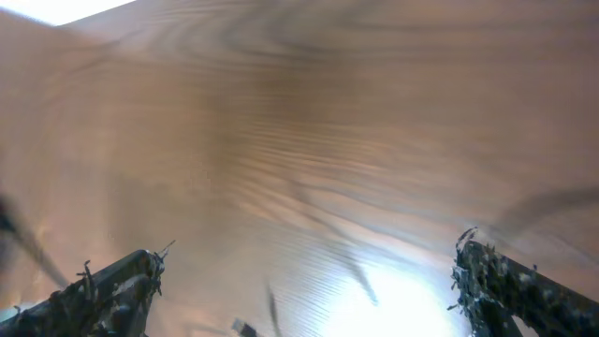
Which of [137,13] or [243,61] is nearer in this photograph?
[243,61]

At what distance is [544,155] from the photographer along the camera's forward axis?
0.237 metres

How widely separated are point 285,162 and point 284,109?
6.8cm

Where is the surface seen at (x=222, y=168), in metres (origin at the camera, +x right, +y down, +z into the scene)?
(-0.110, 0.001, 0.449)

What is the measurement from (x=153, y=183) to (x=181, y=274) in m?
0.171

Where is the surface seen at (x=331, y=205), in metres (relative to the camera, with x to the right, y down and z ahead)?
(0.039, 0.043, 0.343)

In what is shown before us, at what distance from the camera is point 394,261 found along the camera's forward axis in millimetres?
302

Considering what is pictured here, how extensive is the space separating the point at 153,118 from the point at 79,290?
1.787ft

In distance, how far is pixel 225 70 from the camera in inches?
17.74

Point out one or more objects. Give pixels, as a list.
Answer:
- small plug (245,329)

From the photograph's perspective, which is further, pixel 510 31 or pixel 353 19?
pixel 353 19

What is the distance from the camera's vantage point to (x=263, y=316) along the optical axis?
0.397 m

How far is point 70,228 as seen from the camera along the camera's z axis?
2.531 ft

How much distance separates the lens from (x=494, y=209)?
255 mm

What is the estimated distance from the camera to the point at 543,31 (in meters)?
0.239

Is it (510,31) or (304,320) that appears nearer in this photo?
(510,31)

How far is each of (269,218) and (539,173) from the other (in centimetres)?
28.4

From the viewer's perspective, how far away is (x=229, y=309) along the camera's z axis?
433 mm
